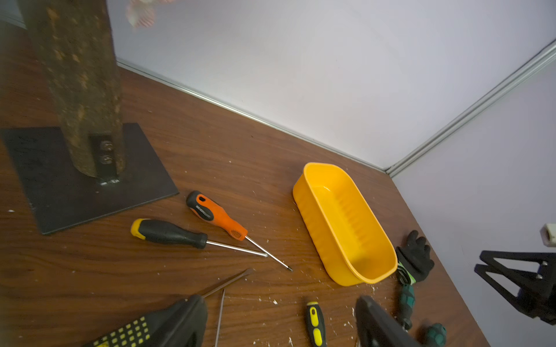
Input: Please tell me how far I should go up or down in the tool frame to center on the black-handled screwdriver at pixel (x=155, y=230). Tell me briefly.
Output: The gripper should go 0.063 meters down.
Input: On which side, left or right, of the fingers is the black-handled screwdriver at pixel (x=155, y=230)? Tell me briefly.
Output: That's left.
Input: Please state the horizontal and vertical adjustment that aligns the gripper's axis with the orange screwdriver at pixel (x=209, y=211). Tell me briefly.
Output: Move 0.101 meters left and 0.070 meters down.
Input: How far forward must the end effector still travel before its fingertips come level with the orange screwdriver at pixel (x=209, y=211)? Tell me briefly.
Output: 0.178 meters more.
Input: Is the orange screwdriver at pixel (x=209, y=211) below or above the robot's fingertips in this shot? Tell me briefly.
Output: The orange screwdriver at pixel (x=209, y=211) appears above the robot's fingertips in the shot.
